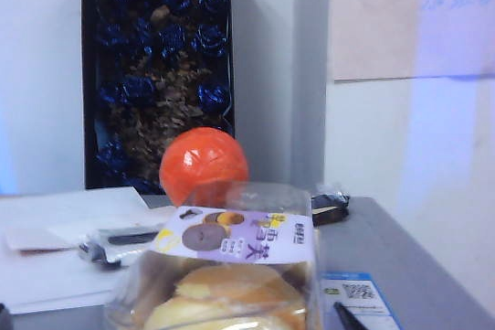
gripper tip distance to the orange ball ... 23.8 cm
